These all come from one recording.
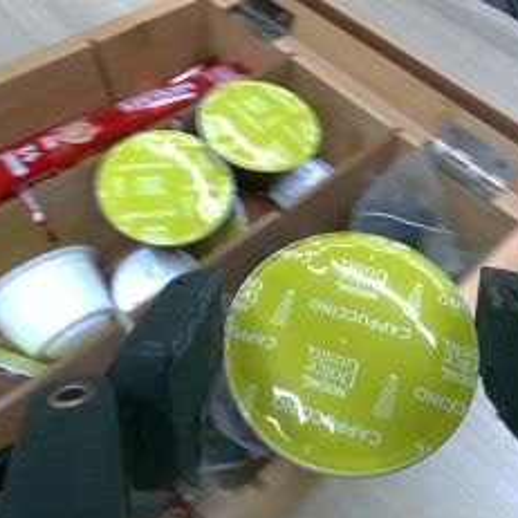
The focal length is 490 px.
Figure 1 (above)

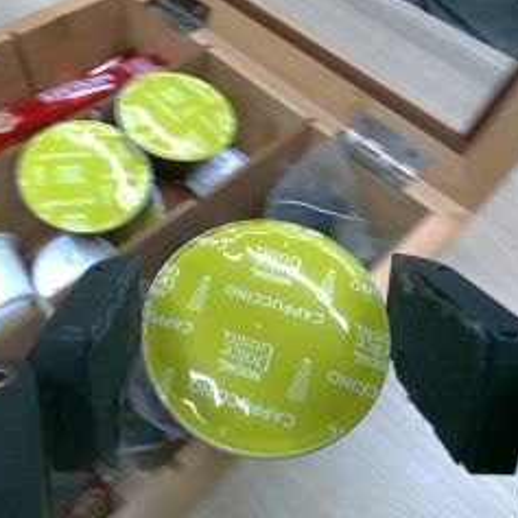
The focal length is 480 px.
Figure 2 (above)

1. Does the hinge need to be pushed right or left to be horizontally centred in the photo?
Left.
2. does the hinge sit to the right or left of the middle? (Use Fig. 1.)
Right.
